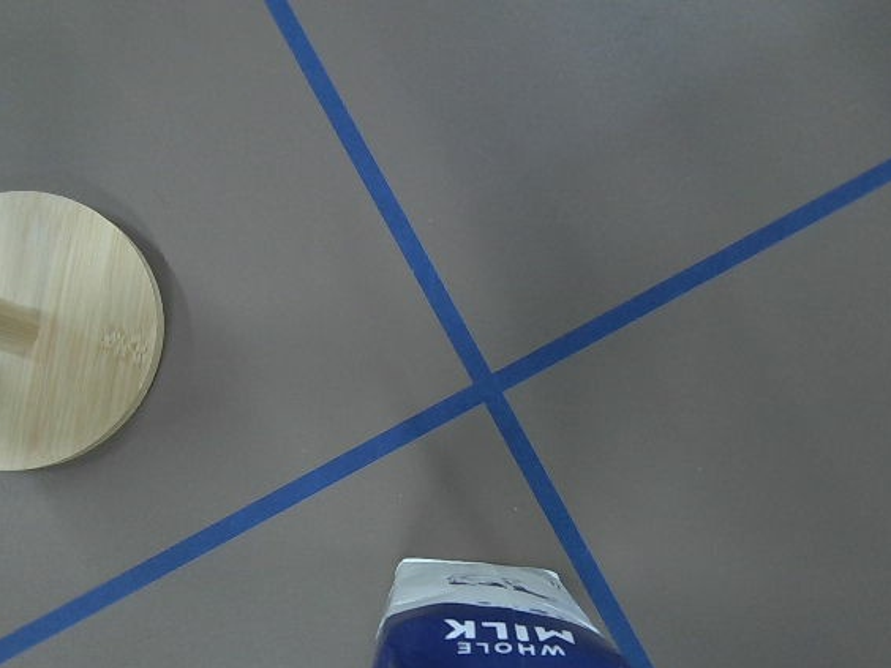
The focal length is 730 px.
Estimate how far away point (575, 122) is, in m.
0.359
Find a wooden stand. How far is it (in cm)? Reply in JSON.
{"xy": [54, 303], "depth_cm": 32.9}
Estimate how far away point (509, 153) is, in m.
0.356
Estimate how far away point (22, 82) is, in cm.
35.2
